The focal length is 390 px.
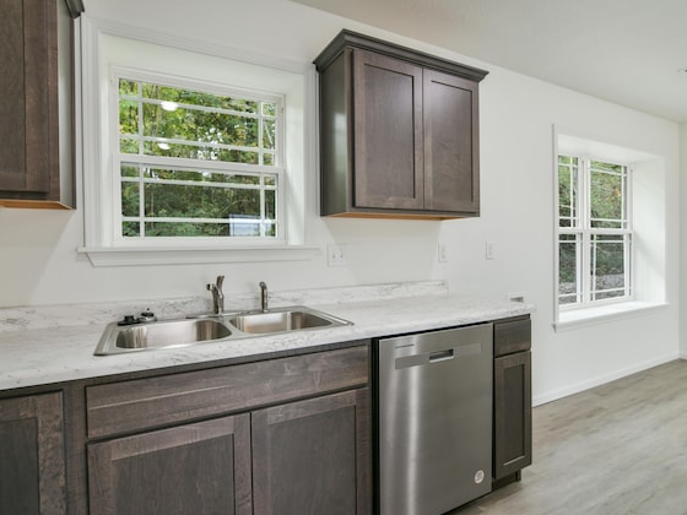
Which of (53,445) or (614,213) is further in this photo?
(614,213)

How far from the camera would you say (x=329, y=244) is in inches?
88.8

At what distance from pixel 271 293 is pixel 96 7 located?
151 centimetres

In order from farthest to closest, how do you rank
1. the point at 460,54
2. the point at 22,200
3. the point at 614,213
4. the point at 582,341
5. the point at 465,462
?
the point at 614,213, the point at 582,341, the point at 460,54, the point at 465,462, the point at 22,200

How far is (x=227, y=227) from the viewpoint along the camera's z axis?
7.25 feet

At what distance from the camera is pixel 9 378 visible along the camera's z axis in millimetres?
1061

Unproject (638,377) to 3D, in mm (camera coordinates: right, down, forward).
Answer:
(2840, 1150, 3710)

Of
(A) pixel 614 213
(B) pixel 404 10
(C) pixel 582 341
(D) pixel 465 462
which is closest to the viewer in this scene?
(D) pixel 465 462

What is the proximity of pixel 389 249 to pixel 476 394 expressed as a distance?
0.98 metres

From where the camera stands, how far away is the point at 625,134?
3714mm

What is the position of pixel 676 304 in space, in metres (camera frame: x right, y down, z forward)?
(3.69, 0.52, 4.26)

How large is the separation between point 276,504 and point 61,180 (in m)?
1.40

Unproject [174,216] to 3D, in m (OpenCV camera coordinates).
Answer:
(-0.89, -0.22, 2.09)

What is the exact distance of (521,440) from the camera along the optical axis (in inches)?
79.8

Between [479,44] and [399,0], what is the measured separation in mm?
763

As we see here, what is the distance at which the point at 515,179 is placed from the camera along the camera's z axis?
2.97 metres

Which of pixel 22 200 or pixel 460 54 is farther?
pixel 460 54

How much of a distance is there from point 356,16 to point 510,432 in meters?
2.43

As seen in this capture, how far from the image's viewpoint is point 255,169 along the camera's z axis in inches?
87.9

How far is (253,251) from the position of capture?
2046 millimetres

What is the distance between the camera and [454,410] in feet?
5.81

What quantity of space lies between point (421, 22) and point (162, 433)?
246cm

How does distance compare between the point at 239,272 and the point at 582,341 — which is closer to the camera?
the point at 239,272
